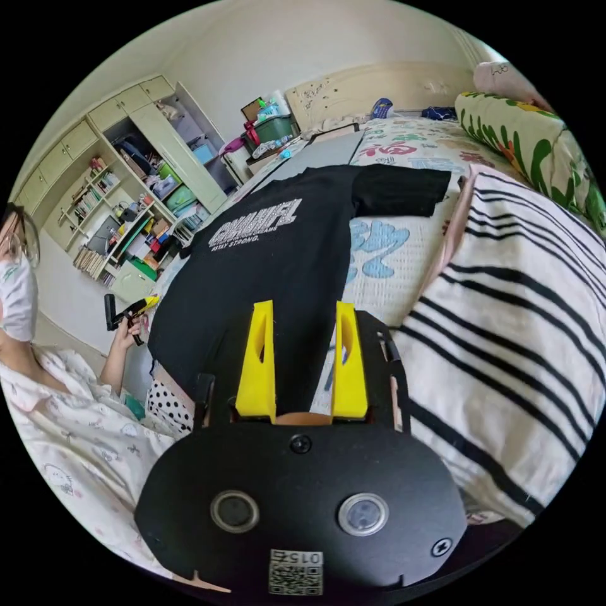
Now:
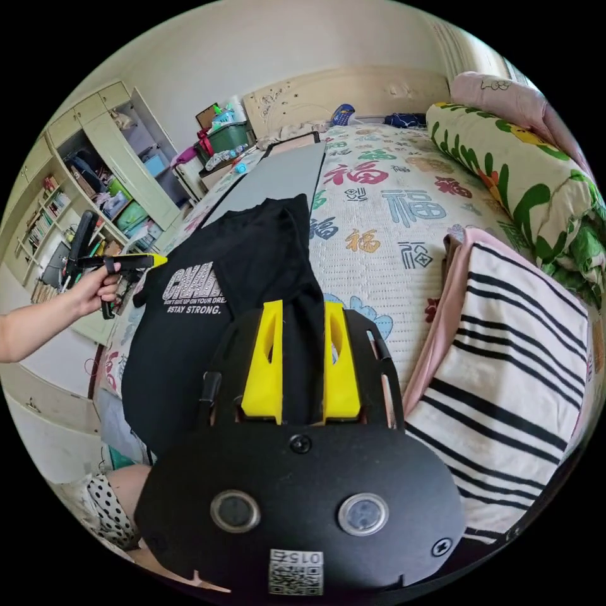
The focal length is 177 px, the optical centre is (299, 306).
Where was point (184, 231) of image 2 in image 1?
[231, 202]
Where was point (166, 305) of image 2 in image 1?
[210, 247]
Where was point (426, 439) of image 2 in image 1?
[451, 319]
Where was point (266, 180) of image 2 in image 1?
[308, 159]
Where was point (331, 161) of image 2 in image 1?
[367, 143]
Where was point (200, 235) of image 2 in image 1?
[247, 199]
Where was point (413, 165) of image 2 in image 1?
[442, 144]
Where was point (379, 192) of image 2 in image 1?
[406, 159]
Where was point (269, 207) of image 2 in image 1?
[309, 173]
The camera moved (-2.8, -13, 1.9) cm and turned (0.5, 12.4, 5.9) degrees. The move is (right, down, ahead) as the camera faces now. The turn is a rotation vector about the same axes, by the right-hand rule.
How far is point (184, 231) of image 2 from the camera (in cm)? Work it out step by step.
Same point in image 1: (231, 202)
Lens distortion: too large to triangulate
Depth by eye ~ 64.1 cm
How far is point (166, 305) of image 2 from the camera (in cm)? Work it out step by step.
Same point in image 1: (210, 247)
Lens distortion: too large to triangulate
Depth by eye ~ 37.6 cm
